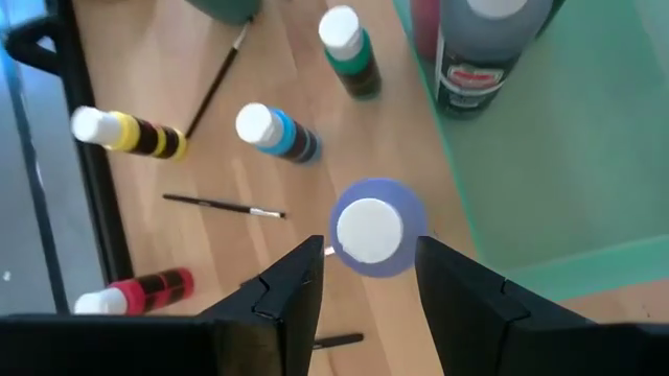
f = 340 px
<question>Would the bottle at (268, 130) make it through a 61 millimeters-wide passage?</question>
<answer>Yep</answer>
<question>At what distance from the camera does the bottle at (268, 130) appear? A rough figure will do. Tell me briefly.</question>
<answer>It's 225 millimeters away.</answer>
